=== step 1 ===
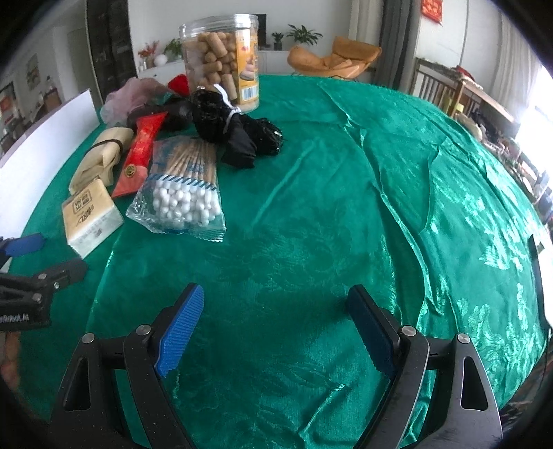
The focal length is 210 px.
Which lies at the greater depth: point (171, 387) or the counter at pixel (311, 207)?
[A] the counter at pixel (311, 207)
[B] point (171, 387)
A
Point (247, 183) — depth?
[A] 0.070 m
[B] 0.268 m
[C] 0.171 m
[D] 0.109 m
C
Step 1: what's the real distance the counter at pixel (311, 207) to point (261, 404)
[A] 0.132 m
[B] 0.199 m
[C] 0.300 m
A
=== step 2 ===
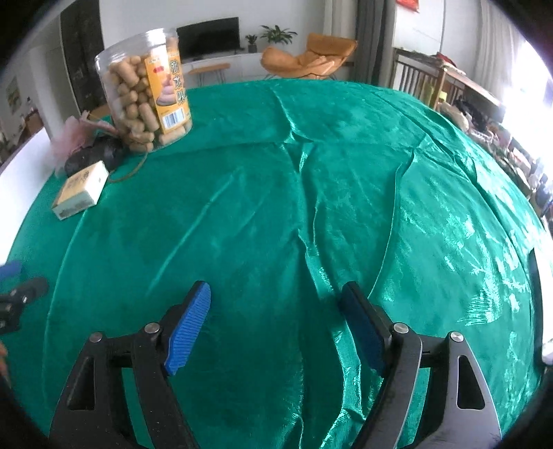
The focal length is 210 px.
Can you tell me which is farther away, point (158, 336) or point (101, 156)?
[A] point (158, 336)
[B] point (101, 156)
B
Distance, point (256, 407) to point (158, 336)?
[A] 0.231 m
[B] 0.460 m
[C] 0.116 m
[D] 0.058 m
D
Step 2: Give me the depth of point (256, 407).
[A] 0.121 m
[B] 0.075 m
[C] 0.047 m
B
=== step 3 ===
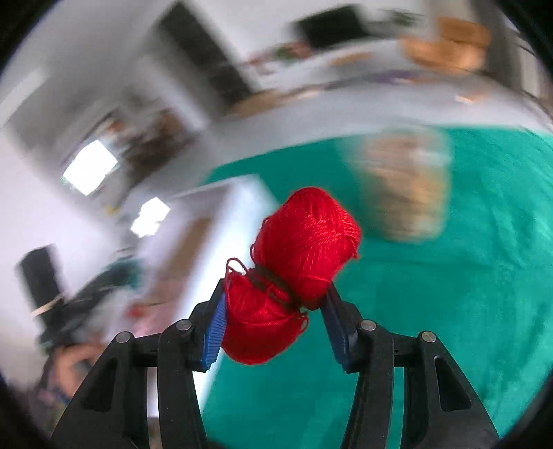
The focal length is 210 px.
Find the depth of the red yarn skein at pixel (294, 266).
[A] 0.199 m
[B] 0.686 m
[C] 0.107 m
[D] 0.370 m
C
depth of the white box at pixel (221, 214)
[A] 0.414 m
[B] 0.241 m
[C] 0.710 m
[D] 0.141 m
A
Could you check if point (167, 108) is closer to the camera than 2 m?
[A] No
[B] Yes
A
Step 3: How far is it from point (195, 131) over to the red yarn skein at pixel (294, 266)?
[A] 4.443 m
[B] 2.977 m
A
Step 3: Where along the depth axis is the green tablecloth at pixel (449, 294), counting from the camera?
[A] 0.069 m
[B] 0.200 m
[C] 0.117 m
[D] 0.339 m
B
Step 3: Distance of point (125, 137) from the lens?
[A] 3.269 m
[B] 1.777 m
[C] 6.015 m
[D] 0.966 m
A
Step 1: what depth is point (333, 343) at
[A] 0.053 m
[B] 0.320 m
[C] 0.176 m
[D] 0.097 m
D
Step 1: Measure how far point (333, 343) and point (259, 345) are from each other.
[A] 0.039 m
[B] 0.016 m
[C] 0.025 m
A
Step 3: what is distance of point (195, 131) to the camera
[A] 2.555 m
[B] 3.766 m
B
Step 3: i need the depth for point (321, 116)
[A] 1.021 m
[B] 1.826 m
B
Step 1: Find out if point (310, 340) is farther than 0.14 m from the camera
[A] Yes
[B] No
B
